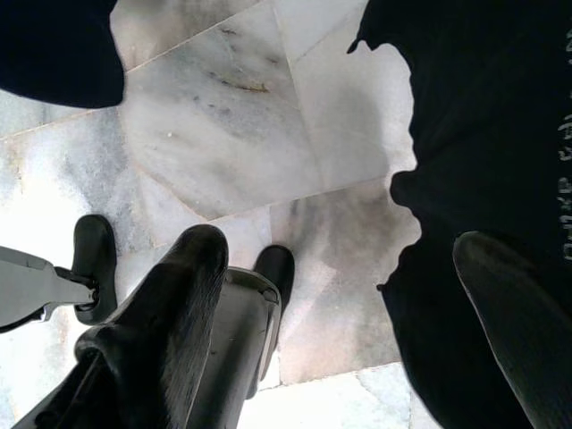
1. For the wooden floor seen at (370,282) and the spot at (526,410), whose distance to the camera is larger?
can't see any wooden floor
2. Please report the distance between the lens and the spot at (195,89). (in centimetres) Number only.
63
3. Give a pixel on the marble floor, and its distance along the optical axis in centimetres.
(232,115), 62 cm
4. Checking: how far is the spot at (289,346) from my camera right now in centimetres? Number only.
62
